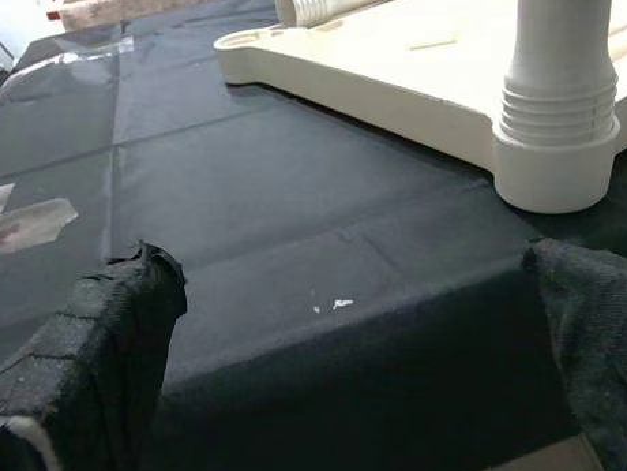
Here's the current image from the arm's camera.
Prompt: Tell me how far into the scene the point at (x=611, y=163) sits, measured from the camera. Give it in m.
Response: 0.239 m.

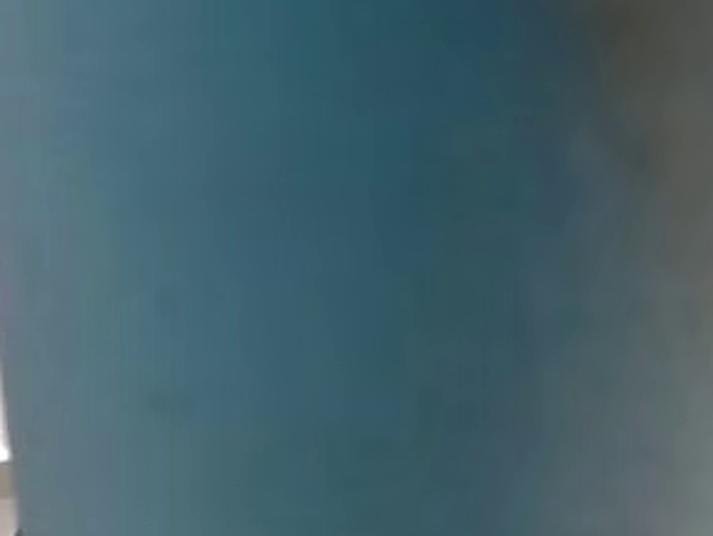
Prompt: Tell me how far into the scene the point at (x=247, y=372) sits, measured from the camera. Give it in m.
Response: 0.046 m.

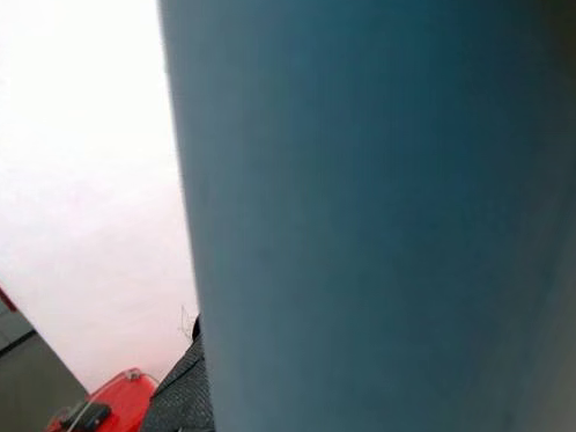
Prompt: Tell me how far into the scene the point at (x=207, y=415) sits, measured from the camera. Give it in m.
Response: 0.066 m.

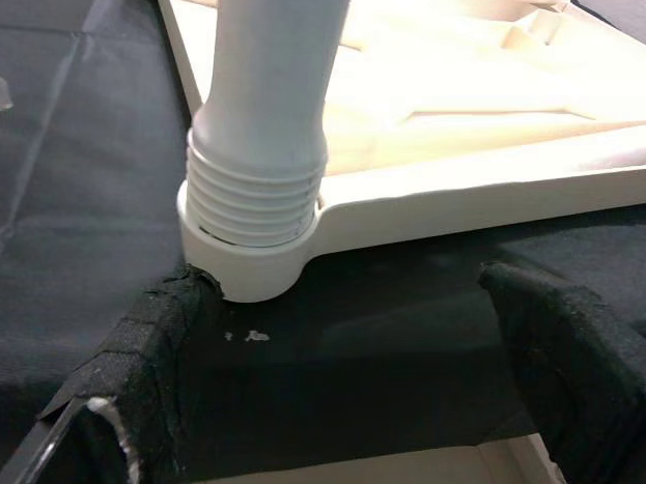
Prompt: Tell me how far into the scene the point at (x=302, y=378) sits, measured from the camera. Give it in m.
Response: 0.145 m.

